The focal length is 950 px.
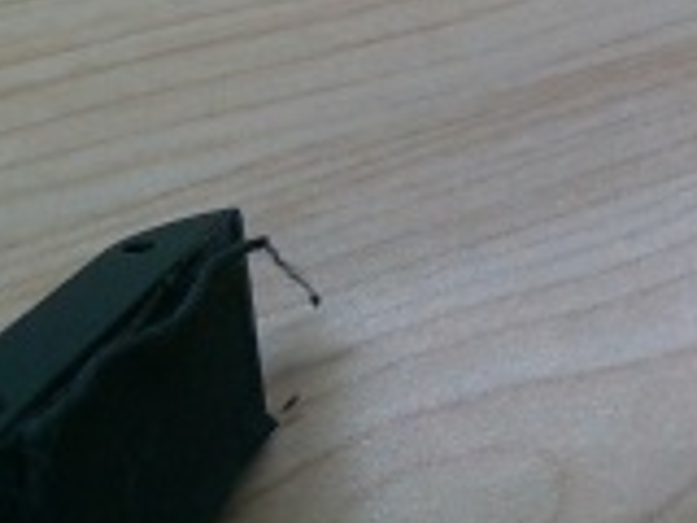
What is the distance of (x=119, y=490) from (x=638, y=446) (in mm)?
51

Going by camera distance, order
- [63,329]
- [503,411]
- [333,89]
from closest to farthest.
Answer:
[63,329]
[503,411]
[333,89]

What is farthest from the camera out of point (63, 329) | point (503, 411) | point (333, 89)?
point (333, 89)

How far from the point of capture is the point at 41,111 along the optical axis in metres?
0.130

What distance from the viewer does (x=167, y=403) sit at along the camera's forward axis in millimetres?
79

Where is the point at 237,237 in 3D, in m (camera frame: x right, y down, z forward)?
(-0.010, -0.002, 0.093)

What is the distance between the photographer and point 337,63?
0.124m

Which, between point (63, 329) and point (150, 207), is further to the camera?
point (150, 207)

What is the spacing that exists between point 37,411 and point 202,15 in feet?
0.251

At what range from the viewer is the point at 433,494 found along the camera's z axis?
0.099 metres

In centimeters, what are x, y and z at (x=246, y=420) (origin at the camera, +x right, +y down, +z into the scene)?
(-0.9, 1.5, 9.6)

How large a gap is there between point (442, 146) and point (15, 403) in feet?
0.206

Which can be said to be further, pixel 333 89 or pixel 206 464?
pixel 333 89

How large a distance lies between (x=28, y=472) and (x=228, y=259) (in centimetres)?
2.8

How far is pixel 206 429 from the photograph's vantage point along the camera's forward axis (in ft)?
0.278

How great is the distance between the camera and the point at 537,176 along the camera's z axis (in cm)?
11.1

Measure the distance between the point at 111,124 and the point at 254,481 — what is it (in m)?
0.050

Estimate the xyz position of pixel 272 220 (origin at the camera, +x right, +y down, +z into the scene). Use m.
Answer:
(-0.008, -0.005, 0.116)

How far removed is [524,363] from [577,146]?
28mm

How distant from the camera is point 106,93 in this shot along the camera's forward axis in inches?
5.08

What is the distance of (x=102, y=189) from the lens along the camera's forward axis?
12.3cm

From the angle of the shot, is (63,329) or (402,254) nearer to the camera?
(63,329)

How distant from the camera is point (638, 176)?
0.108 meters
